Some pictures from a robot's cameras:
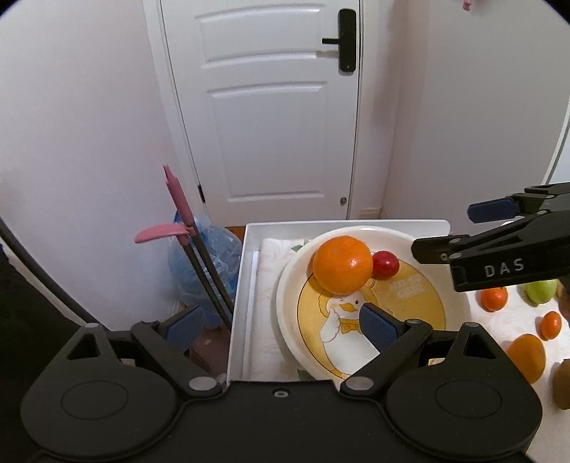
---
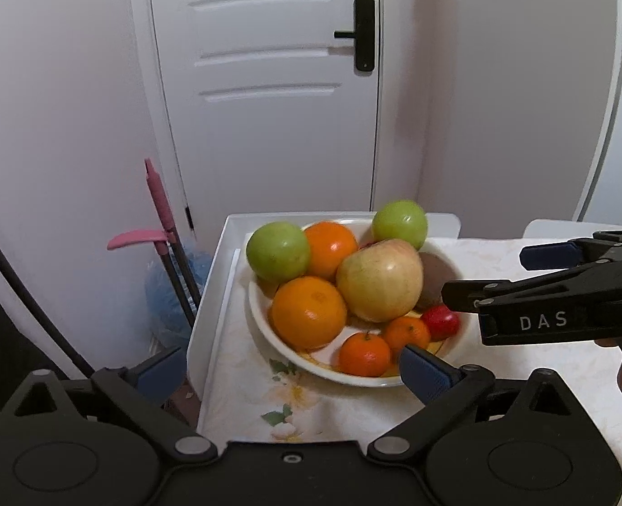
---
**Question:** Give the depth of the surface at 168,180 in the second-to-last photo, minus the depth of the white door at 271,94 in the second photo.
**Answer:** -715 millimeters.

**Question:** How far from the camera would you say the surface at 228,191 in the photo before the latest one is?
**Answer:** ~1316 millimeters.

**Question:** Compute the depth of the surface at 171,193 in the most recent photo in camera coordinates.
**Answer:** ~1278 millimeters.

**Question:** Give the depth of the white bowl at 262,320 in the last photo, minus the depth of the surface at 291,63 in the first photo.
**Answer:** -610 millimeters.

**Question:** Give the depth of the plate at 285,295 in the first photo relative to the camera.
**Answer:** ~250 millimeters.

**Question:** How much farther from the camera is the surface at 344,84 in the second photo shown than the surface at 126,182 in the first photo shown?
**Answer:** 317 millimeters.

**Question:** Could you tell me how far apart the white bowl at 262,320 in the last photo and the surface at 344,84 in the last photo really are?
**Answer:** ~1040 millimeters.

